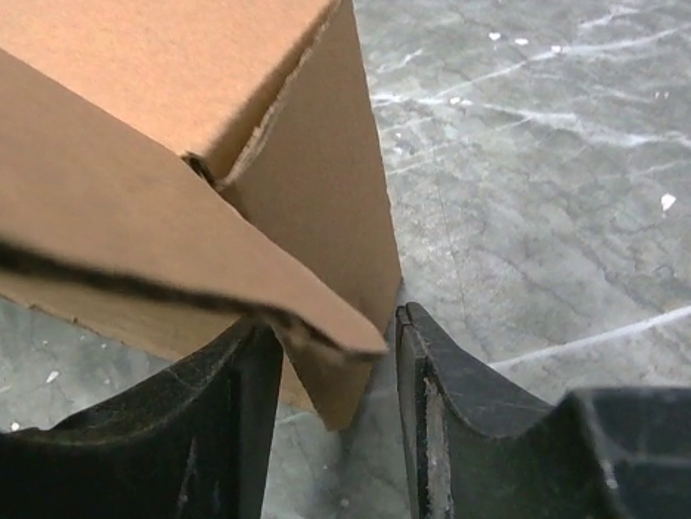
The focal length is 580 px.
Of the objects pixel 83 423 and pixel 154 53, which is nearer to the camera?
pixel 83 423

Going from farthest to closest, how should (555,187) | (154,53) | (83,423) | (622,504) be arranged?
(555,187) → (154,53) → (83,423) → (622,504)

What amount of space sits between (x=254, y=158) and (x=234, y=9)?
35 mm

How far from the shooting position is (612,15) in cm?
21.0

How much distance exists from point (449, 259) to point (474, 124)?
54mm

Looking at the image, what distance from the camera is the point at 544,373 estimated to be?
0.153 meters

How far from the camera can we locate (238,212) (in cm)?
8.8

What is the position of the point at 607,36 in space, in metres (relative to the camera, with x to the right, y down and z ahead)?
(0.096, -0.081, 0.205)

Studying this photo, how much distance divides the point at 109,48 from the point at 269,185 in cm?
4.2

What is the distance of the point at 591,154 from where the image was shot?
0.182 meters

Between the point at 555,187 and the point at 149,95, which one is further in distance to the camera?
the point at 555,187

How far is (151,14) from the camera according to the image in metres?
0.109

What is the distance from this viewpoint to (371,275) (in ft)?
0.482

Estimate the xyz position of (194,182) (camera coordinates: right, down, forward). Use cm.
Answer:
(-2.1, -1.1, 8.3)

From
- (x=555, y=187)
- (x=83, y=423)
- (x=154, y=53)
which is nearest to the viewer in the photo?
(x=83, y=423)

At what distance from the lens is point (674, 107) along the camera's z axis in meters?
0.184

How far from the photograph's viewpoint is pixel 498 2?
0.228 meters

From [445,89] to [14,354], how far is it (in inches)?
6.98

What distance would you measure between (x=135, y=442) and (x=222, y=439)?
33 millimetres

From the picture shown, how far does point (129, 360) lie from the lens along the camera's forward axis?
18.7 cm

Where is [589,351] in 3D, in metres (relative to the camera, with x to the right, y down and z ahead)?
(0.065, 0.024, 0.153)

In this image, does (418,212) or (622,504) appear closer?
(622,504)

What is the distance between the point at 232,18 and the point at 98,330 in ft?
0.419
